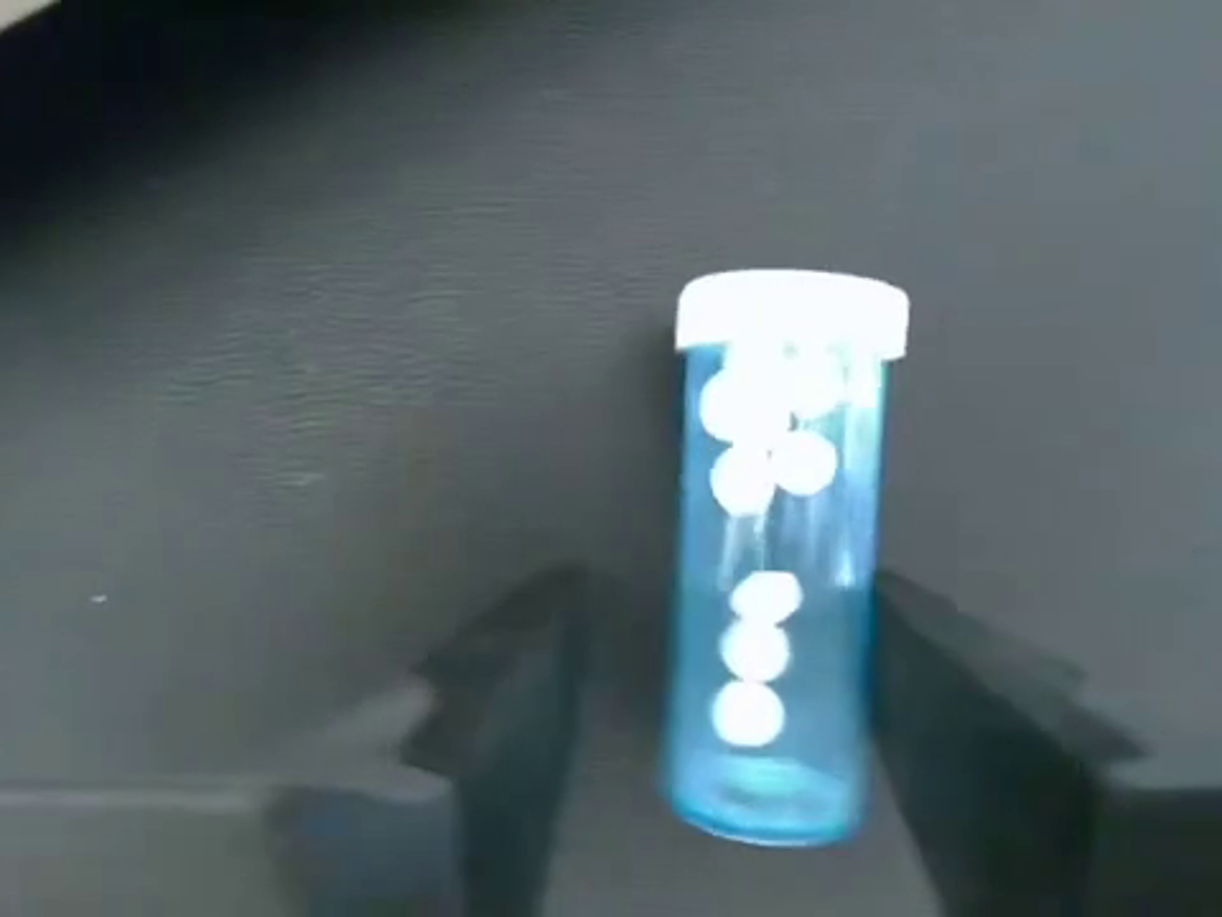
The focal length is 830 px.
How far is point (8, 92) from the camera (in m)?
0.091
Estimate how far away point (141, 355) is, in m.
0.091
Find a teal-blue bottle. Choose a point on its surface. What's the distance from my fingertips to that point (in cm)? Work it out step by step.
Where the fingertips would meet: at (714, 611), depth ≈ 11.0 cm
Teal-blue bottle: at (780, 561), depth ≈ 8.8 cm
Ahead = object depth - fingertip depth = 8.8 - 11.0 = -2.2 cm
Right of the fingertips ≈ 0.5 cm
Down from the fingertips ≈ -0.9 cm
Straight-line distance = √(ahead² + right² + down²) = √((-2.2)² + 0.5² + (-0.9)²) = 2.4 cm
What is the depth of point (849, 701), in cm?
9.0
